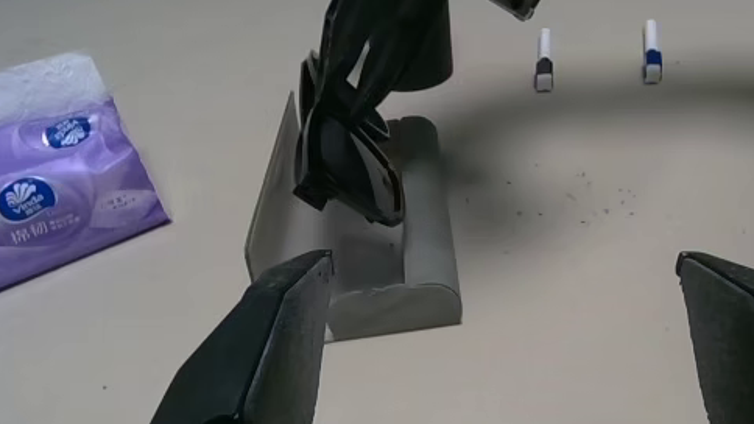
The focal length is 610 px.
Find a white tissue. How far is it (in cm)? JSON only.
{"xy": [52, 86], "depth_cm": 33.2}
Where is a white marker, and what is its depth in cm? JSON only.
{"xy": [544, 69], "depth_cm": 44.5}
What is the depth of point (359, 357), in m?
0.26
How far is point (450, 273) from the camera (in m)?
0.26
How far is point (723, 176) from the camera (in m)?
0.33
